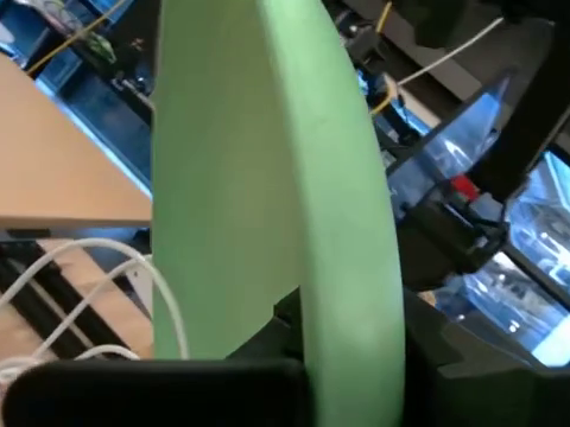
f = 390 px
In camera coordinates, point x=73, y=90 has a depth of 3.603 m.
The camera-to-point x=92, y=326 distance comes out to 0.504 m.
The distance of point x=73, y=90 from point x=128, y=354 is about 3.800 m.
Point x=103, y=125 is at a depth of 3.520 m.
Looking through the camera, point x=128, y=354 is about 0.482 m away.
